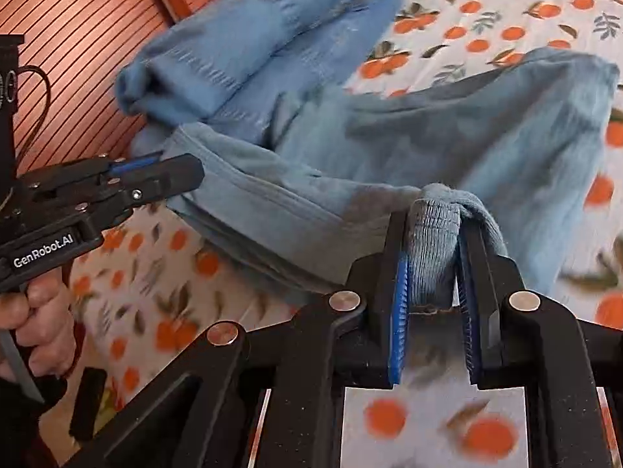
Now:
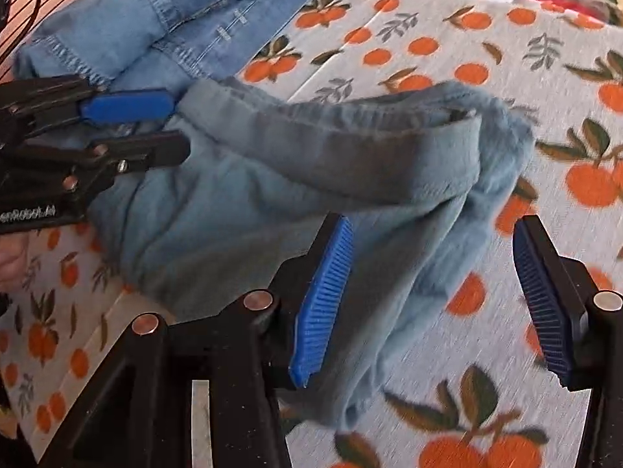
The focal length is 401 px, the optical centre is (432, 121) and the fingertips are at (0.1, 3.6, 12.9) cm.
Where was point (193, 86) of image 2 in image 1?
[318, 86]
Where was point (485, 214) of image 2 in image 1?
[598, 130]
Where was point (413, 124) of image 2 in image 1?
[535, 75]
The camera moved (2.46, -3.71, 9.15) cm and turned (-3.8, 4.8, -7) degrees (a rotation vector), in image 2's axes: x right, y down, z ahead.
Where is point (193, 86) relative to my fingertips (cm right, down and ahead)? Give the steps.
Match in image 1: (318, 86)
Lens distortion: too large to triangulate
Depth: about 22.2 cm
Right of the camera: about -15.3 cm
Down from the camera: about -2.3 cm
From the fingertips = (right, down, depth) - fingertips = (-15.3, -2.3, 22.2) - (0.1, 3.6, 12.9) = (-15.4, -5.9, 9.3) cm
Is that point where the fingertips would close? no
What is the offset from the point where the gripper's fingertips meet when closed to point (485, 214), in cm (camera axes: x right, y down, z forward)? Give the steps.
Match in image 1: (598, 130)
Lens distortion: small
Corrected for the turn = (598, 130) rotated by (3.8, -4.8, 7) degrees = (559, 121)
Disparity in y = 121 - 214 = -93 px
Pixels from centre = 121 - 121 = 0 px
Depth = (focal length * move down - pixels from centre * move ahead) / disparity = (401 * (-3.71) - 0 * 9.15) / (-93) = (-1487.71 - 0) / (-93) = -1487.71 / (-93) = 16.0 cm
Right of the camera = (x - centre x) * depth / focal length = (485 - 432) * 16.0 / 401 = 2.1 cm
Down from the camera = (y - centre y) * depth / focal length = (214 - 121) * 16.0 / 401 = 3.7 cm
From the fingertips = (right, down, depth) - fingertips = (2.1, 3.7, 16.0) - (0.1, 3.6, 12.9) = (2.0, 0.1, 3.1) cm
Is that point where the fingertips would close? no
